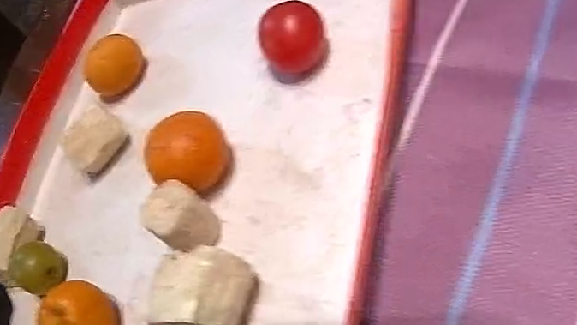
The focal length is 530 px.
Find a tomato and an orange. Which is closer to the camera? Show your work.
Tomato: at (291, 29), depth ≈ 21.2 cm
Orange: at (77, 319), depth ≈ 18.3 cm
Comparison: 18.3 < 21.2
Answer: orange
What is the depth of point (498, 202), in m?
0.184
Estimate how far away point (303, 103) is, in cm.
22.6
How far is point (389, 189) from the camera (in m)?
0.199
